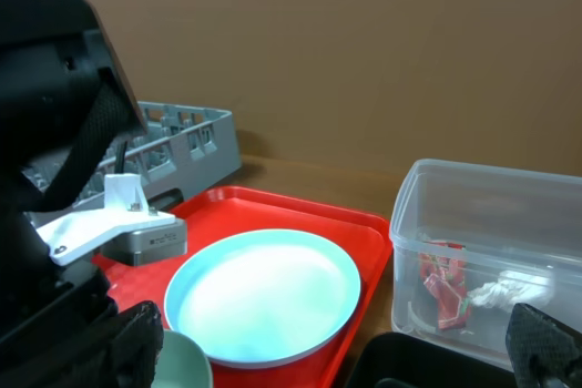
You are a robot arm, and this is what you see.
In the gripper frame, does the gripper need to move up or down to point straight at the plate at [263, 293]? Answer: Down.
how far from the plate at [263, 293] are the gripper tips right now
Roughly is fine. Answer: 28cm.
